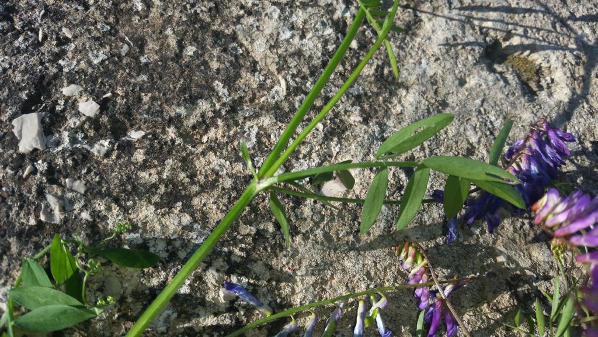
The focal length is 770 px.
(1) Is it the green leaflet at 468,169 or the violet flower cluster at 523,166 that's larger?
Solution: Between the green leaflet at 468,169 and the violet flower cluster at 523,166, the one that would be longer end to end is the violet flower cluster.
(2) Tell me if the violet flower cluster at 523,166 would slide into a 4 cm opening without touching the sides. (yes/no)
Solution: yes
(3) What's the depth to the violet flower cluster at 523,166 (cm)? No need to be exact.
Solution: Seen from the camera, the violet flower cluster at 523,166 lies at a depth of 22 cm.
